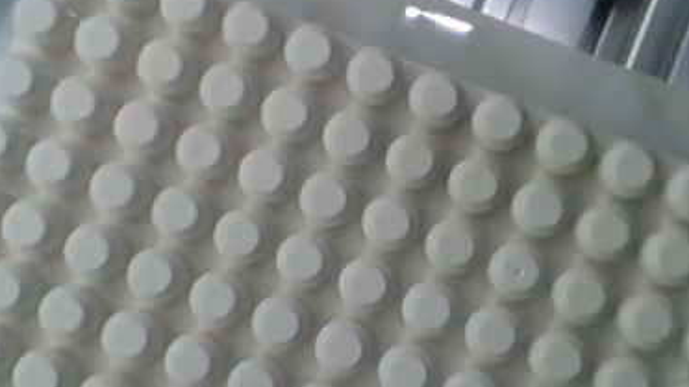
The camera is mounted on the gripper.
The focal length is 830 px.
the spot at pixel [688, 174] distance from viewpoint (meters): 0.383
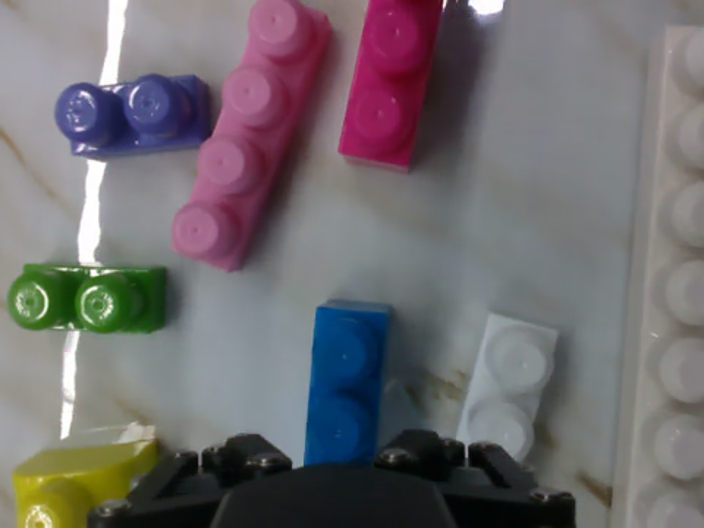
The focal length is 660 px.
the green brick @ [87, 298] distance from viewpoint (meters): 0.295
